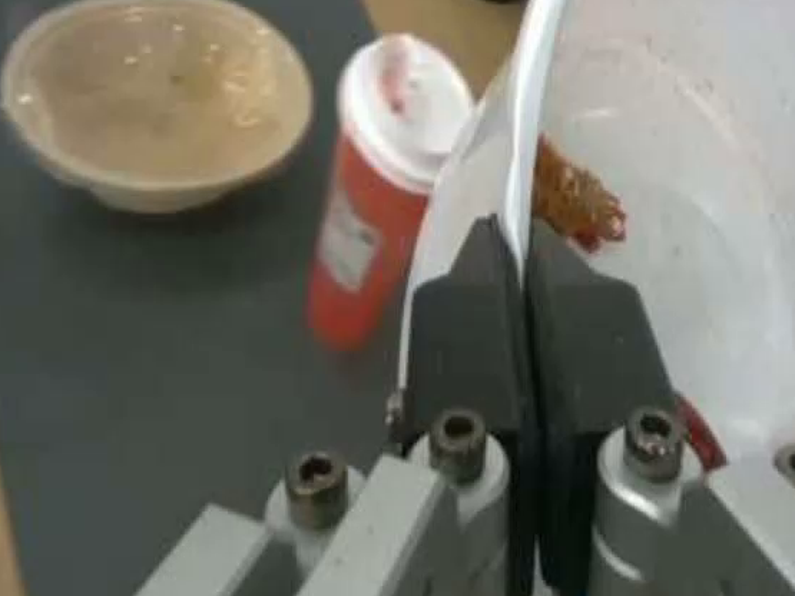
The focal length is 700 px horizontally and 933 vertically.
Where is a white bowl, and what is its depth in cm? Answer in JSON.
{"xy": [158, 101], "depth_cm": 56.6}
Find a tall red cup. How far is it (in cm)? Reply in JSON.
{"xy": [401, 93], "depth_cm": 41.7}
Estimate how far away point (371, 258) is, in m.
0.48
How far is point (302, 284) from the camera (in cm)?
57.0
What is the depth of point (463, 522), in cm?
8.3
